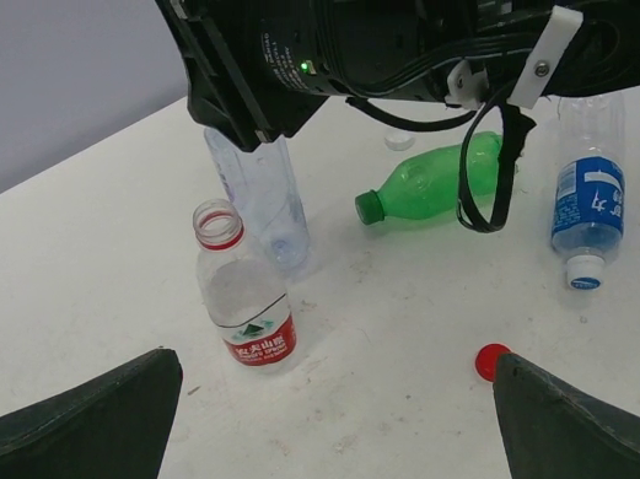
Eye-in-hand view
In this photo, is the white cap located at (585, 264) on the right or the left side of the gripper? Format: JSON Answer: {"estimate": "right"}
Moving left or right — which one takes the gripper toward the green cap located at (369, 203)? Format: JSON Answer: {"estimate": "right"}
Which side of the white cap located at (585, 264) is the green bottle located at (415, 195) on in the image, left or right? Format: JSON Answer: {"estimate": "left"}
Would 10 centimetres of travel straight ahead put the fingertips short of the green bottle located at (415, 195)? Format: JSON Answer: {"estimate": true}
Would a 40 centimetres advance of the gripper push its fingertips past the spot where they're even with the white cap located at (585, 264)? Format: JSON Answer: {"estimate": true}
